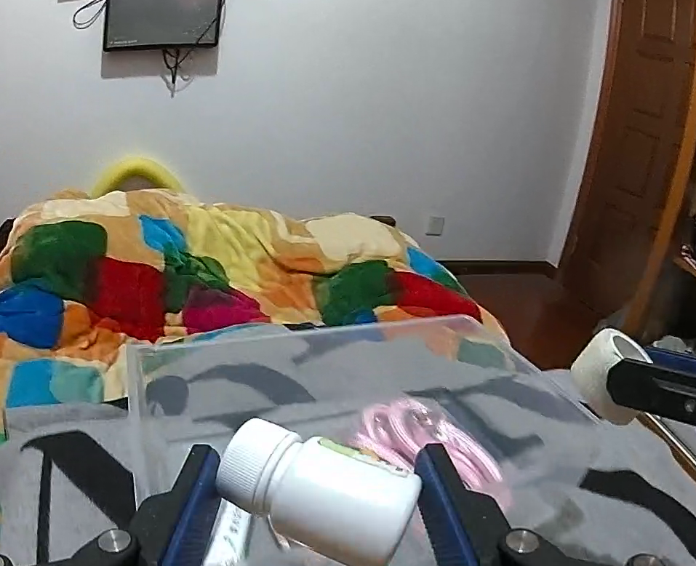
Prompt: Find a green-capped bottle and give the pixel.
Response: no green-capped bottle in view

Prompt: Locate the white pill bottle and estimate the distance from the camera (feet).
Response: 320,501, 0.3 feet

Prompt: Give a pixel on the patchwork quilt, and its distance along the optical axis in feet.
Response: 204,278, 2.5 feet

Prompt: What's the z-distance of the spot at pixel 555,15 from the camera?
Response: 6.0 feet

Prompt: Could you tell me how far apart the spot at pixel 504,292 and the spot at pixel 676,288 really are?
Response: 3.3 feet

